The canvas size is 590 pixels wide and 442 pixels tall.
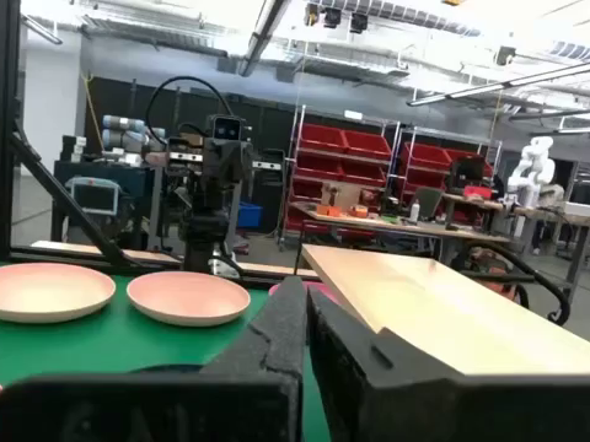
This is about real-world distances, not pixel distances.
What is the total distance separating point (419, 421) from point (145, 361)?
1.513ft

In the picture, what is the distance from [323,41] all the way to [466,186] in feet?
7.060

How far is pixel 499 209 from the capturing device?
335.5 centimetres

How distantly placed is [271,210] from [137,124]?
70.38 inches

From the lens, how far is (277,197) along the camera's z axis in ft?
13.091

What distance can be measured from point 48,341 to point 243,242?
10.633 feet

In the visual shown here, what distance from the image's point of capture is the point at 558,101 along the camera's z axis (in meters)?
5.069

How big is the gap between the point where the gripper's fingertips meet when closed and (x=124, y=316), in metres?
0.505

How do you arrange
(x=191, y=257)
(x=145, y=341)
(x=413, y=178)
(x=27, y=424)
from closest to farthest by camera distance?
(x=27, y=424), (x=145, y=341), (x=191, y=257), (x=413, y=178)

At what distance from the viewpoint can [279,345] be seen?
0.222ft

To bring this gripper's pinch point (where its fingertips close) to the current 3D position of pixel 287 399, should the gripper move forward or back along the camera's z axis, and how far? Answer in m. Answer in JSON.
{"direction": "back", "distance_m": 0.074}

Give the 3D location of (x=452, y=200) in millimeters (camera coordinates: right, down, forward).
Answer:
(1409, -183, 3715)

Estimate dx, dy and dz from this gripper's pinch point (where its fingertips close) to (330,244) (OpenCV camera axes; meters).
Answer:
(0.253, 0.161, 2.933)

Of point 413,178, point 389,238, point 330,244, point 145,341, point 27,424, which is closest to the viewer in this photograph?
point 27,424

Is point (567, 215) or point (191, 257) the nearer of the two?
point (191, 257)

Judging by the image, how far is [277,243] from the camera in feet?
13.132

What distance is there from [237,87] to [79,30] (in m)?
1.992

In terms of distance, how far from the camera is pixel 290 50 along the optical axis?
15.302 ft

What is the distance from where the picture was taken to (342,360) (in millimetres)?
72

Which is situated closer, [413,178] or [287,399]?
[287,399]

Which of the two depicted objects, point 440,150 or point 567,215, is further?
point 440,150

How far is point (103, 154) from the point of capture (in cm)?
243.6

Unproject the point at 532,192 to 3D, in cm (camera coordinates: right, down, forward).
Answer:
(175.9, -21.5, 310.9)

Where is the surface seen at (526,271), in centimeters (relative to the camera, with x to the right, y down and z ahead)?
(165.7, 36.7, 300.1)

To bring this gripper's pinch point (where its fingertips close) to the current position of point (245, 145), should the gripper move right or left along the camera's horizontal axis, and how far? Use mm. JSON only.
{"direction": "left", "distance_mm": 78}

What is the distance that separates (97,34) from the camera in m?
4.633

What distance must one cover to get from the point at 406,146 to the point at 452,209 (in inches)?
42.69
